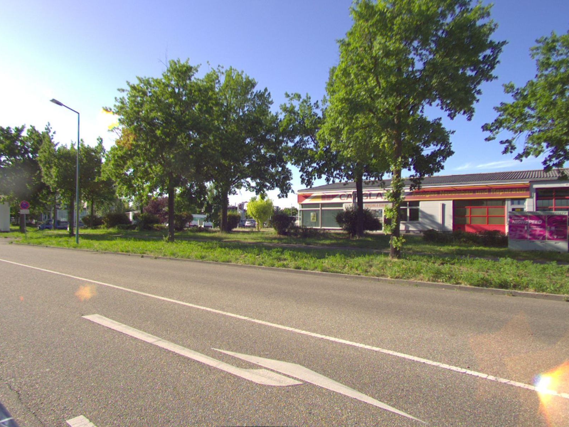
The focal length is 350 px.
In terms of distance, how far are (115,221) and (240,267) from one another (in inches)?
1331

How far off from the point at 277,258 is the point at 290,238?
1152 centimetres

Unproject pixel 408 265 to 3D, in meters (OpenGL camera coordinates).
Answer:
(3.76, -1.55, -11.13)

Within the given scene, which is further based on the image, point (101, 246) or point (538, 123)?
point (101, 246)

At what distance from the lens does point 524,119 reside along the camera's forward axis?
632 inches

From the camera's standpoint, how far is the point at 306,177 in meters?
22.1

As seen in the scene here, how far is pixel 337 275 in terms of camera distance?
10.8 m

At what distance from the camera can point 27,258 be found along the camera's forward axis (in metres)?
14.7

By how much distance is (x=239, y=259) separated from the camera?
1387 centimetres

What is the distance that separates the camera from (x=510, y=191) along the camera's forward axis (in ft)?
89.1

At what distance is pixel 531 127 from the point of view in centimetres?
1572

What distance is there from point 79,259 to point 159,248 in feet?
12.3

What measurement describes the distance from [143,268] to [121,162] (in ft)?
31.8

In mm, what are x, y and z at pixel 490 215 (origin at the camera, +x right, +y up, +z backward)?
(15536, -130, -28092)

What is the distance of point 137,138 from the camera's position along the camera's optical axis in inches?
645

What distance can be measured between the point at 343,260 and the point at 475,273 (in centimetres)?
368

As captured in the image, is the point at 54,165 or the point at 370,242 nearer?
the point at 370,242

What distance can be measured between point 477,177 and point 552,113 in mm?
17393

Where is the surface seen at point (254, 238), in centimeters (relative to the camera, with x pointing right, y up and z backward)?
(-220, -178, -2559)

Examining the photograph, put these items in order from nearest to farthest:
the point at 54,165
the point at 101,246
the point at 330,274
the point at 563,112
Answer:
the point at 330,274, the point at 563,112, the point at 101,246, the point at 54,165

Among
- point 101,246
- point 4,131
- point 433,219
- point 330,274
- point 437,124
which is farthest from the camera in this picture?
point 4,131

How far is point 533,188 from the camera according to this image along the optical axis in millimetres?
26426

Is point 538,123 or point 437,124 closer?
point 437,124
